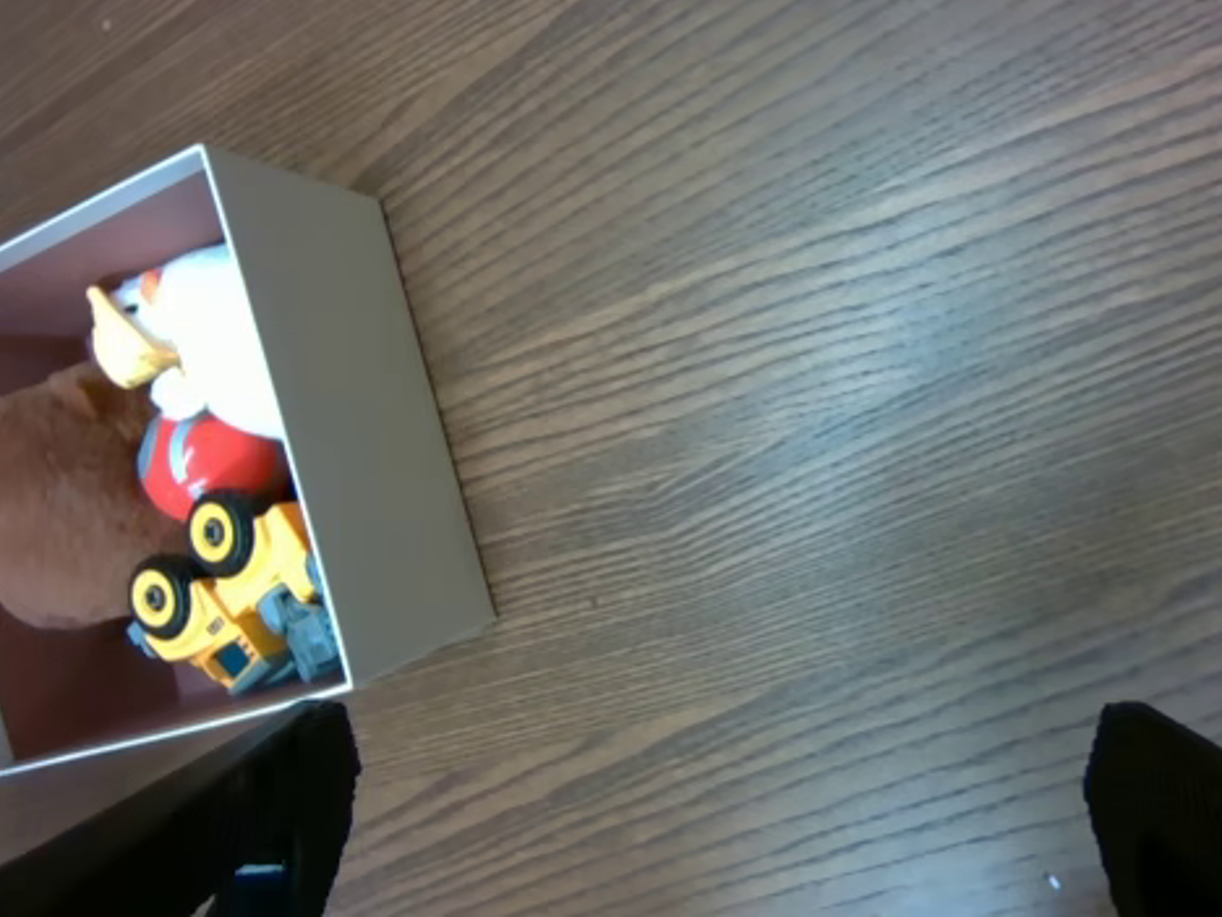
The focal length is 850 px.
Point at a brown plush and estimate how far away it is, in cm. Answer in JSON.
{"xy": [56, 521], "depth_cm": 33.5}
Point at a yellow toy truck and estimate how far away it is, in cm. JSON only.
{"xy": [225, 602], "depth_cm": 33.4}
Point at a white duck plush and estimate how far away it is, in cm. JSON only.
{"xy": [173, 340], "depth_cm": 34.2}
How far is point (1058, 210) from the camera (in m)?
0.29
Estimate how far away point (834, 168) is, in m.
0.31
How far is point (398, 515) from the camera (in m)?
0.32
